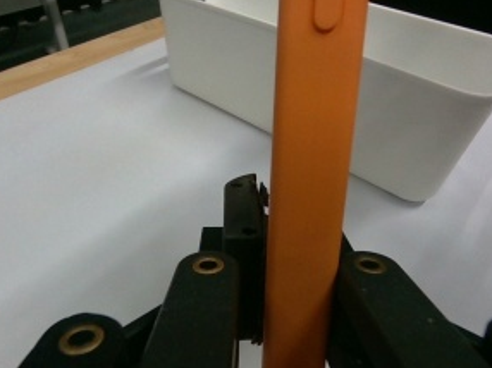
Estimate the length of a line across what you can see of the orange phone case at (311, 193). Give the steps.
True size ≈ 1.3 cm
Edges: (272, 190), (344, 196)
Size in pixels = √((344 − 272)² + (196 − 190)²) = 72 px
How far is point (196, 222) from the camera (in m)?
0.255
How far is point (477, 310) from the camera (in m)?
0.217
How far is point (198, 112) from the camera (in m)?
0.348
